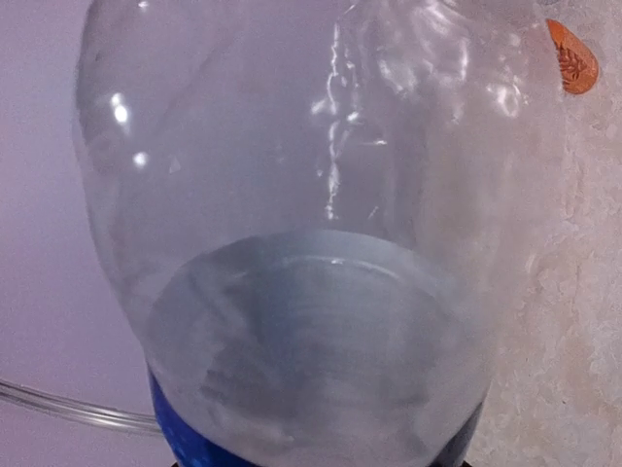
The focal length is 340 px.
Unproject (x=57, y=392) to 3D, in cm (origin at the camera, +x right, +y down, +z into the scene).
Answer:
(-48.7, 30.3, 48.2)

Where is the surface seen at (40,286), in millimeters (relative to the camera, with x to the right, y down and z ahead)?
(-474, 91, 463)

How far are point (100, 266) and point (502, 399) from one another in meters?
0.62

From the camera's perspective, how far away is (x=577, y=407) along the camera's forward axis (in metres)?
0.24

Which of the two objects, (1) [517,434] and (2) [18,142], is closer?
(1) [517,434]

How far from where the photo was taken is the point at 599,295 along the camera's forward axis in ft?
0.84

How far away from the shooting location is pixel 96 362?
50.3 centimetres

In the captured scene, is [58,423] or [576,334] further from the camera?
[58,423]

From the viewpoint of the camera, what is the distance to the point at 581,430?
0.23 metres

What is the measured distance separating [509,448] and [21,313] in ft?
2.57

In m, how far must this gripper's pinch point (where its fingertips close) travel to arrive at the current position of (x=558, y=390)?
0.34

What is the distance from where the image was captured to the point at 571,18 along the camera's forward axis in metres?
0.29

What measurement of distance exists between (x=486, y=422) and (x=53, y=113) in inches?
30.91

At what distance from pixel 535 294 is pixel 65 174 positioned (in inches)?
27.39

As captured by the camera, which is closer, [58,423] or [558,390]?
[558,390]

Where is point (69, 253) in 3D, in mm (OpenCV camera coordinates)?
(-407, 32, 476)

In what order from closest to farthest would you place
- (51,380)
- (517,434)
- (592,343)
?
(592,343)
(517,434)
(51,380)

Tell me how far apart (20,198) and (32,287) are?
0.510 ft

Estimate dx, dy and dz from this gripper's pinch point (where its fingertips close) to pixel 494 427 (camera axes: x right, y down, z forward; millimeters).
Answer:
(227, 191, 247)

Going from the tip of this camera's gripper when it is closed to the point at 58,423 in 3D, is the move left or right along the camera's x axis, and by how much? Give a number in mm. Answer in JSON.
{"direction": "left", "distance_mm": 467}

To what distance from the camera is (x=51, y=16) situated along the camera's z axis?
1.240 ft

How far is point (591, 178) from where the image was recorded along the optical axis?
0.918ft

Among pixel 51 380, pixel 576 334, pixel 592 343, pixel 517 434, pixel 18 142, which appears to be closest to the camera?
pixel 592 343

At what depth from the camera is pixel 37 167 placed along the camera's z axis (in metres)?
0.43

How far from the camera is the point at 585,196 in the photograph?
28.6 cm

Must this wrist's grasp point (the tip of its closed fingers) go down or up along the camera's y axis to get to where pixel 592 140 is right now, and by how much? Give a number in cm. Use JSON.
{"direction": "up", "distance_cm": 15.3}

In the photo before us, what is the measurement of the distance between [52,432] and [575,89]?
3.049 ft
